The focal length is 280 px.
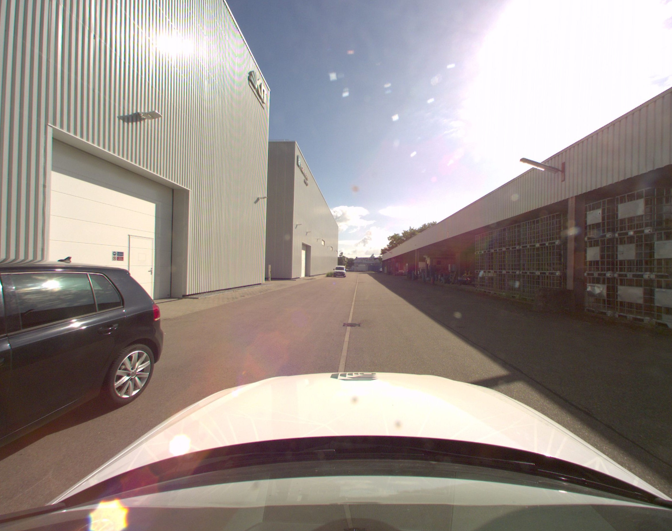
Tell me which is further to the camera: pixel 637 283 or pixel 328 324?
pixel 637 283

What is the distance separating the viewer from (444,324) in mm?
7049

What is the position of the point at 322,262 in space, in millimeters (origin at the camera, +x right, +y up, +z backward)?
(-2480, 598, -52500)

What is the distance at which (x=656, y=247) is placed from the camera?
6478 millimetres

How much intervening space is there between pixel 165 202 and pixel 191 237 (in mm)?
1571

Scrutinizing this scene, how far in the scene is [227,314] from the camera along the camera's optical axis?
817 cm

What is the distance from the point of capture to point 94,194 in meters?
8.37

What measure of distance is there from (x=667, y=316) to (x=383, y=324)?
6636 mm

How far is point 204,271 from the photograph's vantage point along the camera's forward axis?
13.0 metres

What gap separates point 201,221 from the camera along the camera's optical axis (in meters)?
12.6

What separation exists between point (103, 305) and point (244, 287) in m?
14.1

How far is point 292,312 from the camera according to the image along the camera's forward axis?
30.0ft

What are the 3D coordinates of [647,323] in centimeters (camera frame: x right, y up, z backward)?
(771, -141, -651)

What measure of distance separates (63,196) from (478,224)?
18272mm

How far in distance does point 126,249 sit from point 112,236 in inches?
25.1

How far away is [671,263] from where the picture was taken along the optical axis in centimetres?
736

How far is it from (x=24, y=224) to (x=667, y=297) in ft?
47.2

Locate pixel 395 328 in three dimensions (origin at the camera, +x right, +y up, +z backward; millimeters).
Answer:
(1484, -1543, -6827)

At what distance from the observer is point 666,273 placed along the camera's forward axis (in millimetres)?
6219

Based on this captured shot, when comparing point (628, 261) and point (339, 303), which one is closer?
point (628, 261)

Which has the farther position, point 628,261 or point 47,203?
point 628,261

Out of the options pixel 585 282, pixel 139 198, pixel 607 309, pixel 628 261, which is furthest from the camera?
pixel 139 198

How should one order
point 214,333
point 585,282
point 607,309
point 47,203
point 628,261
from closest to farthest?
point 214,333 < point 47,203 < point 628,261 < point 607,309 < point 585,282
